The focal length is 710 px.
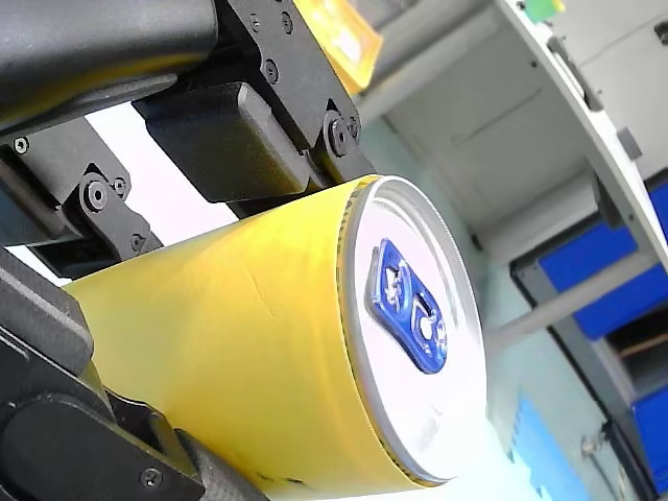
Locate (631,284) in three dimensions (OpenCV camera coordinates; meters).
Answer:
(1.364, -0.003, 2.475)

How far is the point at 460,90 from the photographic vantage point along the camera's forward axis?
88.00 inches

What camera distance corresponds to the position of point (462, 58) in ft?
7.147

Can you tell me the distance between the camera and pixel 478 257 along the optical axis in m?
2.443

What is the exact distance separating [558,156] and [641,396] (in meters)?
1.307

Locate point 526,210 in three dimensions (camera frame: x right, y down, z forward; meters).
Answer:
(0.859, -0.267, 2.395)

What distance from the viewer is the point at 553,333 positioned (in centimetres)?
273.3

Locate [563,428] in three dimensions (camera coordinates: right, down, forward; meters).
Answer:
(1.013, 0.524, 2.359)

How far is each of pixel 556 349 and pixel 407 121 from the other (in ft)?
3.700

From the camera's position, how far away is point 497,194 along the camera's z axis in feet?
7.872

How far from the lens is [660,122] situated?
2.061 meters

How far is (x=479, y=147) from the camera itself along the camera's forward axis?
2.326 metres

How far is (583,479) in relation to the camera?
2.302 metres

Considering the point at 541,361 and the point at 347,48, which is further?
the point at 541,361

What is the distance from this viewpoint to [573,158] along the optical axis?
7.335 ft

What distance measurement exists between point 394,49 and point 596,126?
0.955 metres

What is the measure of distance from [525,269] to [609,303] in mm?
406

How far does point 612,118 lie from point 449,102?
59.1cm

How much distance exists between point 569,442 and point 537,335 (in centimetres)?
44.8

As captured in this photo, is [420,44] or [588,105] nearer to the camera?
[588,105]

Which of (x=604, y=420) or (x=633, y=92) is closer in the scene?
(x=633, y=92)
